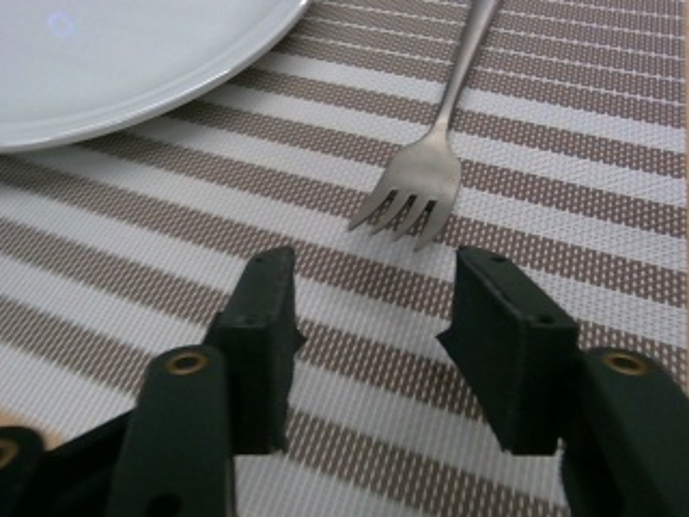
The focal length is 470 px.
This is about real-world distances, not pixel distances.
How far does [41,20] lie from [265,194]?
0.143 meters

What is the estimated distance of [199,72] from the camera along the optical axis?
0.153 metres

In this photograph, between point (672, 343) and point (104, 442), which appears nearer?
point (104, 442)

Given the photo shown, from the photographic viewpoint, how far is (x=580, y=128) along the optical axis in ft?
0.514

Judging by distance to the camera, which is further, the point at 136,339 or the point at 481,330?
the point at 136,339

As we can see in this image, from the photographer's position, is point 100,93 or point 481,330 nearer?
point 481,330

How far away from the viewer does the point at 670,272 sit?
0.128 meters

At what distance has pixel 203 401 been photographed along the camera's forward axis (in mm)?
60

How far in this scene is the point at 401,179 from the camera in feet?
0.477

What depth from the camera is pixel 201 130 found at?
0.163 meters

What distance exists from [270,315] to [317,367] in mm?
48

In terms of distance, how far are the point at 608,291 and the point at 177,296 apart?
4.62 inches

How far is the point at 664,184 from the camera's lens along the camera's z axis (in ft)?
0.470

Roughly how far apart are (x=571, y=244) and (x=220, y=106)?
0.414ft

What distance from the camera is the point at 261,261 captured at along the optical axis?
0.094 meters

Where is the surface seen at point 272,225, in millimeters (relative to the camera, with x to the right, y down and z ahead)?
(-22, -10, 141)

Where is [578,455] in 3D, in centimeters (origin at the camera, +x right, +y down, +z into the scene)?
(3.4, 2.9, 6.9)
